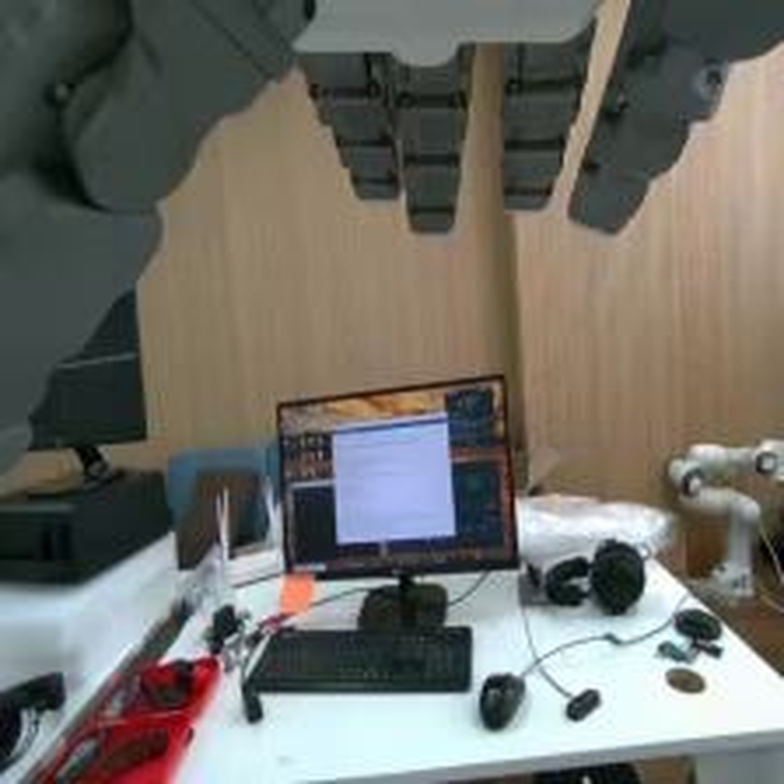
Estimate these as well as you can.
In this picture, how far from the camera is the monitor located at (397, 484)? Give it in metres.

1.078 meters

What size is the monitor located at (397, 484) along its longest edge? Give it in metres.

0.511 meters

